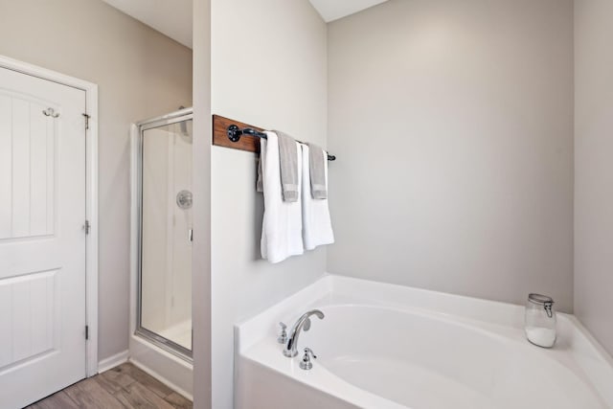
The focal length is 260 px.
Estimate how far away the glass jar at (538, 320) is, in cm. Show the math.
Opposite edges: (541, 294), (540, 346)
Real span ≈ 26.2 cm
Span in pixels = sqrt((541 - 540)^2 + (346 - 294)^2) = 52 px
Distance from the camera = focal length * real span / span in pixels = 260 * 26.2 / 52 = 131.0 cm
